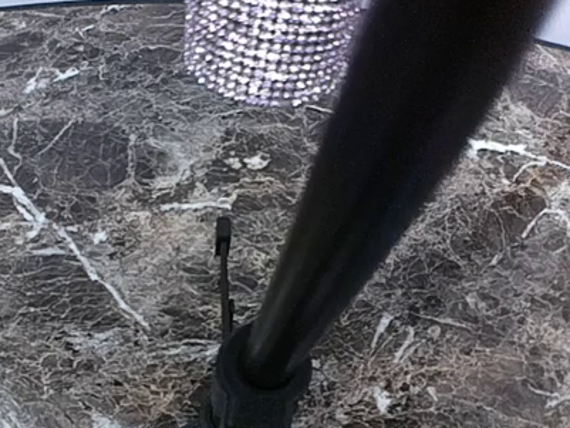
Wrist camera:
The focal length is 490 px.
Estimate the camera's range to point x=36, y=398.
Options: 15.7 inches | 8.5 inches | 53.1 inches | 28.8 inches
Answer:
8.5 inches
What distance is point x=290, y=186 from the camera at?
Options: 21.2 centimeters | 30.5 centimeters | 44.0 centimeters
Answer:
30.5 centimeters
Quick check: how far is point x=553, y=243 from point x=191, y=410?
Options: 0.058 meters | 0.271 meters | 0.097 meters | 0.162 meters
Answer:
0.271 meters
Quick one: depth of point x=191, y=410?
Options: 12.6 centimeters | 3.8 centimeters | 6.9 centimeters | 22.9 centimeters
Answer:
22.9 centimeters
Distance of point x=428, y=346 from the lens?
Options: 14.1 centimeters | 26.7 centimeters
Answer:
26.7 centimeters
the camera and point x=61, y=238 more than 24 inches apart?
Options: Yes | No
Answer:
No
